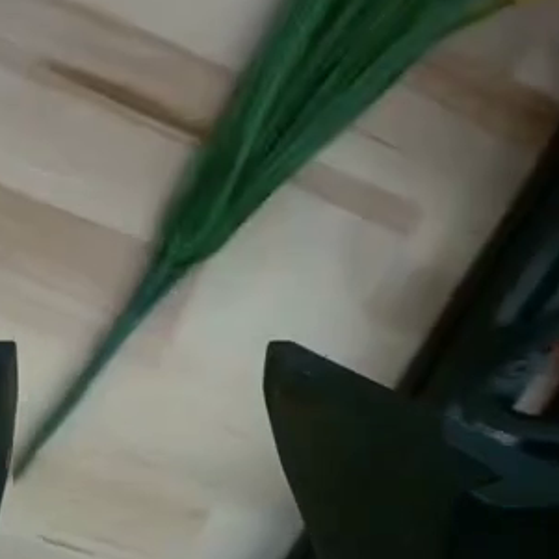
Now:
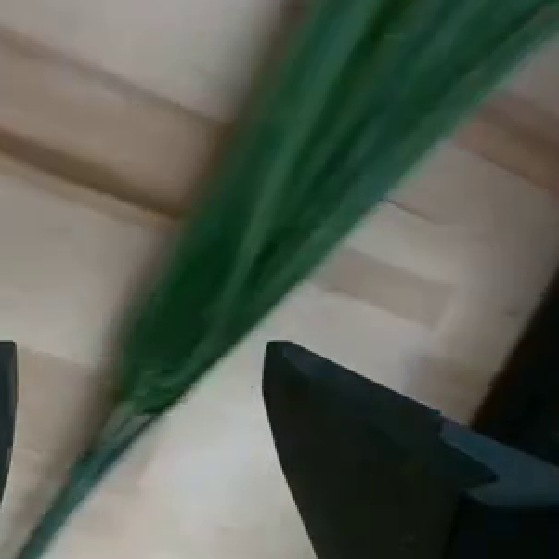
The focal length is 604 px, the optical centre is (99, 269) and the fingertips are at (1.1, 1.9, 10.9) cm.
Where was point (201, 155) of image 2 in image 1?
[222, 94]
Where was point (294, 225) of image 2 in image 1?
[280, 141]
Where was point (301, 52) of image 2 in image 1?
[287, 23]
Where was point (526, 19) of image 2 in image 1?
out of view
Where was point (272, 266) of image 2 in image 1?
[264, 169]
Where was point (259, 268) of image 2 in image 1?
[254, 169]
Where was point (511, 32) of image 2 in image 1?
[431, 8]
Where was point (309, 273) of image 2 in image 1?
[294, 176]
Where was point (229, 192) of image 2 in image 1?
[236, 118]
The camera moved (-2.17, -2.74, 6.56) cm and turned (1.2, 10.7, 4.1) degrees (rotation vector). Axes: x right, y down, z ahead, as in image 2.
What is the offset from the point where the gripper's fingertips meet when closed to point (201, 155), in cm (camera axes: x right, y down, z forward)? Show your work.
In image 1: (222, 94)
Lens distortion: small
Corrected for the turn = (222, 94) rotated by (-1.2, -10.7, -4.1) degrees = (95, 107)
Disparity in x = 95 - 201 = -106 px
Pixels from centre = 95 - 99 = -4 px
Depth = (focal length * move right - pixels from centre * move ahead) / disparity = (604 * (-2.17) - (-4) * 6.56) / (-106) = (-1310.68 - (-26.24)) / (-106) = -1284.44 / (-106) = 12.1 cm
Right of the camera = (x - centre x) * depth / focal length = (201 - 99) * 12.1 / 604 = 2.0 cm
Down from the camera = (y - centre y) * depth / focal length = (155 - 269) * 12.1 / 604 = -2.3 cm
Offset = (right, down, depth) - fingertips = (2.0, -2.3, 12.1) - (1.1, 1.9, 10.9) = (0.9, -4.2, 1.2) cm
Between the fingers? no
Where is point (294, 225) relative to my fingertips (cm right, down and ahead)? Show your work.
In image 1: (280, 141)
Lens distortion: small
Corrected for the turn = (280, 141) rotated by (-1.2, -10.7, -4.1) degrees = (153, 150)
Disparity in x = 153 - 294 = -141 px
Pixels from centre = 153 - 99 = 54 px
Depth = (focal length * move right - pixels from centre * move ahead) / disparity = (604 * (-2.17) - 54 * 6.56) / (-141) = (-1310.68 - 354.24) / (-141) = -1664.92 / (-141) = 11.8 cm
Right of the camera = (x - centre x) * depth / focal length = (294 - 99) * 11.8 / 604 = 3.8 cm
Down from the camera = (y - centre y) * depth / focal length = (225 - 269) * 11.8 / 604 = -0.9 cm
Offset = (right, down, depth) - fingertips = (3.8, -0.9, 11.8) - (1.1, 1.9, 10.9) = (2.7, -2.8, 0.9) cm
Between the fingers? no
